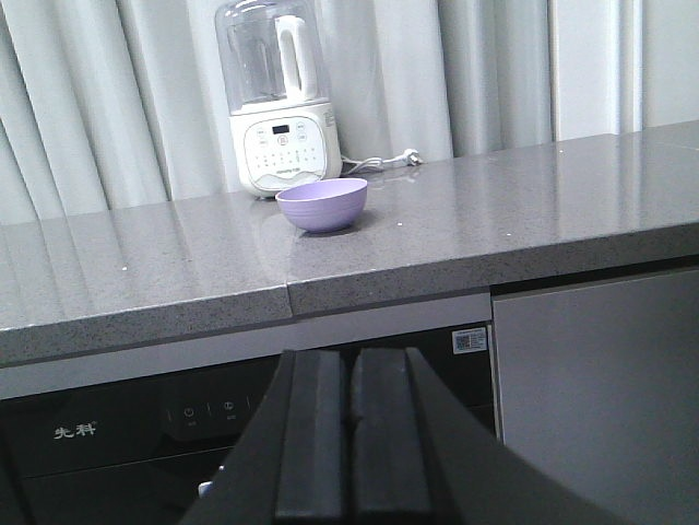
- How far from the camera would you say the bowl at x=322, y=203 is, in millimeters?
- 714 millimeters, roughly.
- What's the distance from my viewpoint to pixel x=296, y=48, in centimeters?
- About 98.5 centimeters.
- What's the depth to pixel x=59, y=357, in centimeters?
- The depth is 60.9 centimeters.
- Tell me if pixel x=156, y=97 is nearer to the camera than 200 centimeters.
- yes
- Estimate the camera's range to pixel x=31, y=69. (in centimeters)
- About 110.6 centimeters from the camera.
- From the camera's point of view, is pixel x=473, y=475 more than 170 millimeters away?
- no
